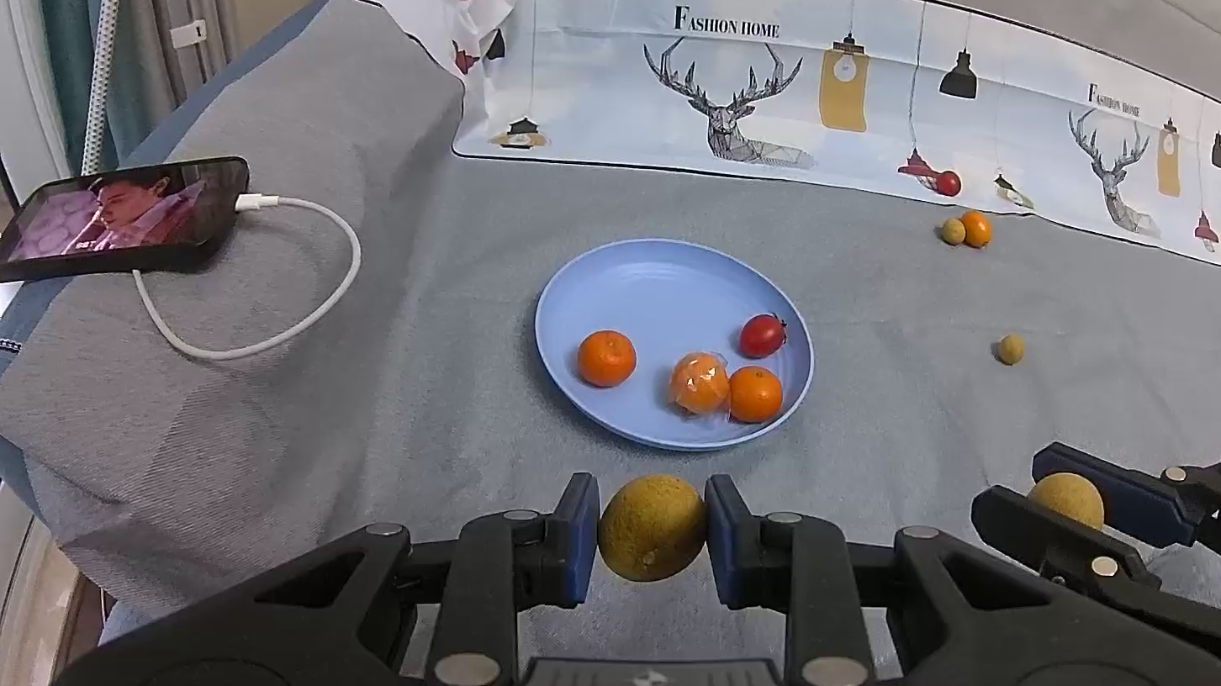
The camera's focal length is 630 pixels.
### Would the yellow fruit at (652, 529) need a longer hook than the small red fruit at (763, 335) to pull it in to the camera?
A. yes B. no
B. no

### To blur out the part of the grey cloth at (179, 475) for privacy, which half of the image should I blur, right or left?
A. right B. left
B. left

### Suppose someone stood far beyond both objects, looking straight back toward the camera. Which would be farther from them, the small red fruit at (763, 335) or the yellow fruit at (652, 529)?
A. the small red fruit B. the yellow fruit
B. the yellow fruit

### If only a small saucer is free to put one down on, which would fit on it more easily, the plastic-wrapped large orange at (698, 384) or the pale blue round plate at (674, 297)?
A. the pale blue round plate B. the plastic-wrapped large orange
B. the plastic-wrapped large orange

